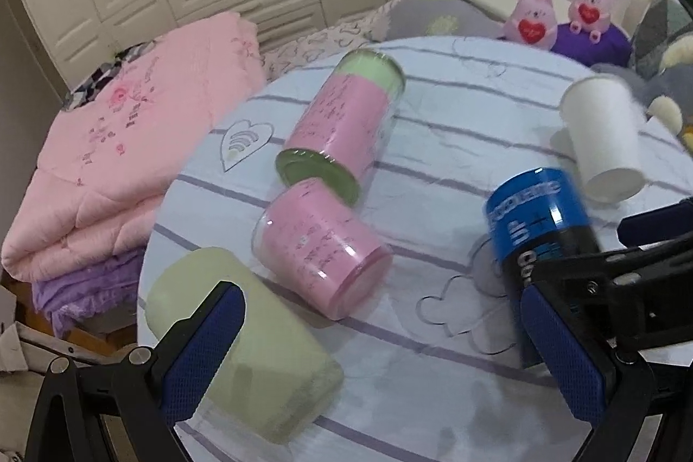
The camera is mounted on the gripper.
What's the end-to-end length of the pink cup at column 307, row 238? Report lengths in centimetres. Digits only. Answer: 8.0
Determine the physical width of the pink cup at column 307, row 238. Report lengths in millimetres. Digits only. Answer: 57
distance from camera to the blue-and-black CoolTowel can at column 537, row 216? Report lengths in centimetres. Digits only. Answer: 16.6
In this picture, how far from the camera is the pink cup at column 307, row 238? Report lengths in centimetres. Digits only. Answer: 18.1
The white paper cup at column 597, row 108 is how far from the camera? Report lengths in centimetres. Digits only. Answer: 21.6
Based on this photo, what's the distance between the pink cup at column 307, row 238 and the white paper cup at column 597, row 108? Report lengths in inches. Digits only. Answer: 9.1
